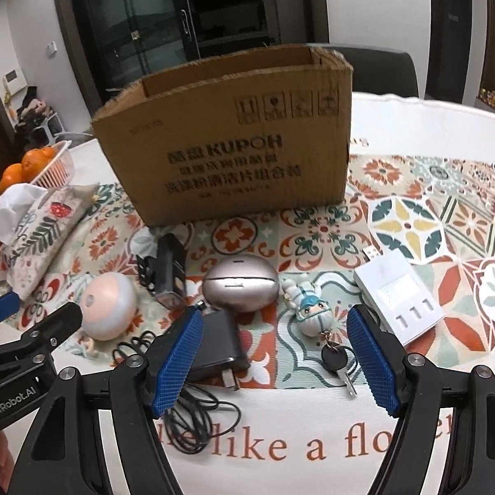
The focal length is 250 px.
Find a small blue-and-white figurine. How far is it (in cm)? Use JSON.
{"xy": [314, 315], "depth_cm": 16.8}
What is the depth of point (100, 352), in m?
0.185
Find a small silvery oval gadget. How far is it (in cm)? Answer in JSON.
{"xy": [243, 283], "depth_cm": 18.8}
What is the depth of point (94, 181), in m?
0.398
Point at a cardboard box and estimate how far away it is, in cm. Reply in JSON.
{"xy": [248, 131], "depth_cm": 19.4}
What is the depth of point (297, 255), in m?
0.233
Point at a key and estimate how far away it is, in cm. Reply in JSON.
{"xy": [335, 358], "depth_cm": 16.2}
